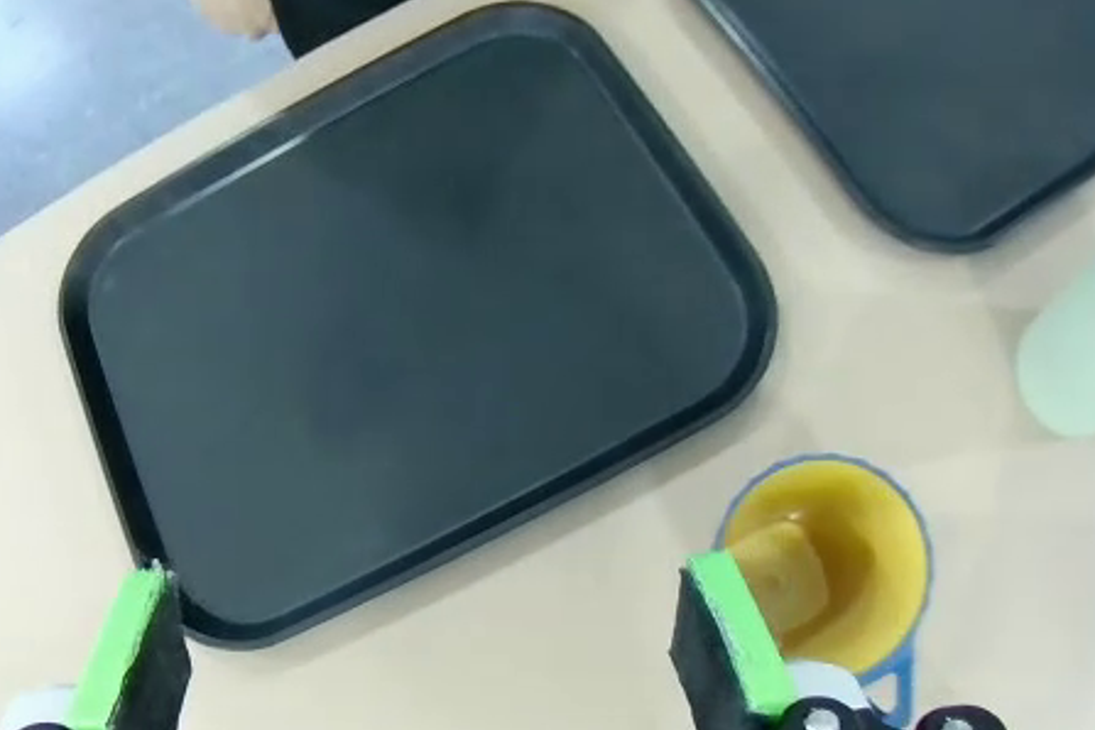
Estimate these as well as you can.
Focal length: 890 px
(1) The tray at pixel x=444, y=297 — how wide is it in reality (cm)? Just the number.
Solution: 34.4
